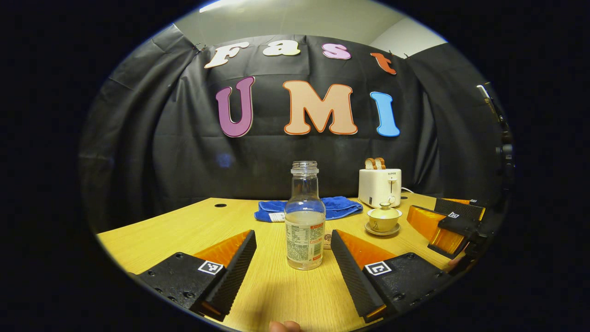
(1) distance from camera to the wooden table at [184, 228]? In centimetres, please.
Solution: I'd say 29.9 centimetres.
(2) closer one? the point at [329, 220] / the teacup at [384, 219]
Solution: Should be the teacup at [384, 219].
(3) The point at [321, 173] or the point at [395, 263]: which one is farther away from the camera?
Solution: The point at [321, 173] lies farther out.
